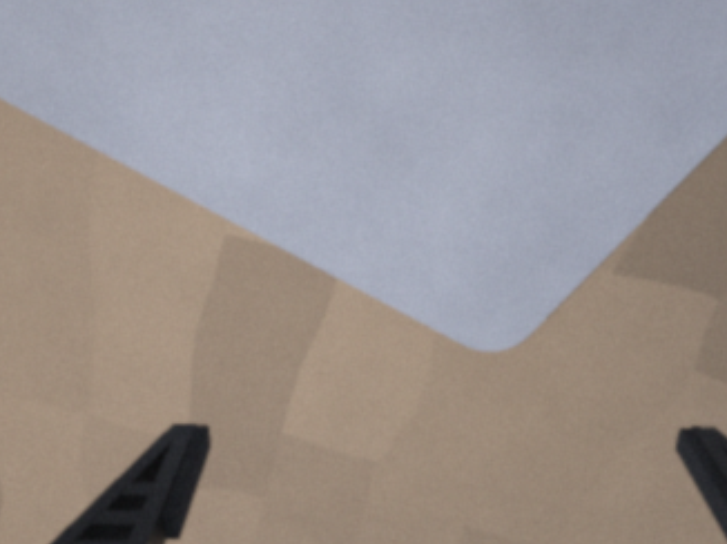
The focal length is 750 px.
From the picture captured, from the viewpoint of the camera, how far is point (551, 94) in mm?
188

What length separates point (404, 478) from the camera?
0.924ft

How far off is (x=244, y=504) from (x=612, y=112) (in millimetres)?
209

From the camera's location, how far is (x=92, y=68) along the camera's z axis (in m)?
0.200

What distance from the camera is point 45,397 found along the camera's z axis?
0.917 feet

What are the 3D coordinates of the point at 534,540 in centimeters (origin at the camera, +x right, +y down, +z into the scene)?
(6.8, 10.7, 29.4)

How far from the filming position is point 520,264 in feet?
0.718

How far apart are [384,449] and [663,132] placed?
0.148 metres

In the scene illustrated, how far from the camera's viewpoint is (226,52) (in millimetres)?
193

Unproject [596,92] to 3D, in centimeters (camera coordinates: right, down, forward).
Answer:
(5.8, -4.5, 18.6)

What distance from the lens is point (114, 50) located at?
19.6 cm

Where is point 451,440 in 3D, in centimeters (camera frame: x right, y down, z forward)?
(3.2, 6.0, 26.6)

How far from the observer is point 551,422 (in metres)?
0.255

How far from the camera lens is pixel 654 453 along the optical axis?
0.258 metres
